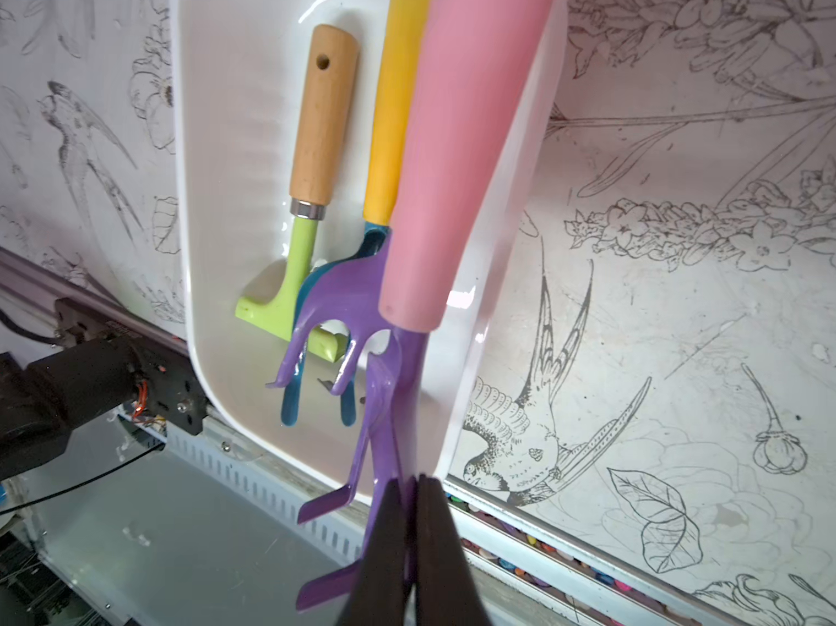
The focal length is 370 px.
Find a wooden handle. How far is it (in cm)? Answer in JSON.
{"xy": [335, 47], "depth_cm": 18.0}
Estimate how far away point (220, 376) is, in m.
0.23
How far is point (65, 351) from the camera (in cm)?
32.5
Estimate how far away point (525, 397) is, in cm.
21.7
